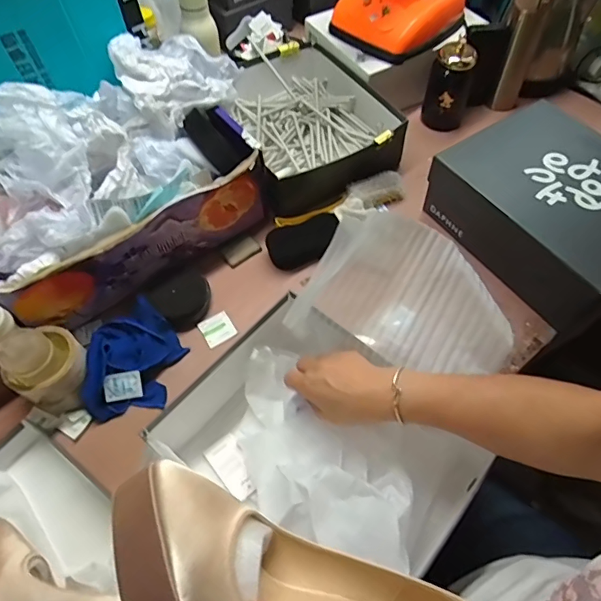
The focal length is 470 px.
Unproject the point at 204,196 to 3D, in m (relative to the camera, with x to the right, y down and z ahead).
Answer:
(-0.133, -0.145, 0.647)

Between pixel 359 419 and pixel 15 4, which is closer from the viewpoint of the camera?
pixel 359 419

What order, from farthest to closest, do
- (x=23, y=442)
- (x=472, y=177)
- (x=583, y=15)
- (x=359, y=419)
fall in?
(x=583, y=15) > (x=472, y=177) > (x=23, y=442) > (x=359, y=419)

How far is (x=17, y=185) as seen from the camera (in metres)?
0.610

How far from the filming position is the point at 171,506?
1.020 ft

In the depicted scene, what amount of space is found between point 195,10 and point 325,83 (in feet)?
0.889

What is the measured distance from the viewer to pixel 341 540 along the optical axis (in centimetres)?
39.9

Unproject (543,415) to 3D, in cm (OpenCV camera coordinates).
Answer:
(21.1, 10.0, 40.1)

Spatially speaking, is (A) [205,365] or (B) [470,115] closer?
(A) [205,365]

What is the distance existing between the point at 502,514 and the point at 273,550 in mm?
340

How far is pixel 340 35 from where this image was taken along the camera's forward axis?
2.786 feet

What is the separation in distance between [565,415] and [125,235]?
0.525 meters

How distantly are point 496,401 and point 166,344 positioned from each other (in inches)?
16.79

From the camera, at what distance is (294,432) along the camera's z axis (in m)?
0.534

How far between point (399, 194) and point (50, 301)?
1.801ft

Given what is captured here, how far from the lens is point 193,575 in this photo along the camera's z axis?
0.295 meters

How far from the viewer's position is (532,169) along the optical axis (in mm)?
663

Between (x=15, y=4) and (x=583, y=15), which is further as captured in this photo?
(x=583, y=15)

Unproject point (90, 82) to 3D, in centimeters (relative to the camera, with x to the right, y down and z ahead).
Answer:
(-31.8, -33.0, 70.6)

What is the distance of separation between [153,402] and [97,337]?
4.64 inches

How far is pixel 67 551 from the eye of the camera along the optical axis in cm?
54.1

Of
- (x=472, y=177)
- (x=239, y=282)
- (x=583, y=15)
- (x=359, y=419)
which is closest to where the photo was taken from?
(x=359, y=419)

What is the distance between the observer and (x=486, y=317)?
49.8 centimetres
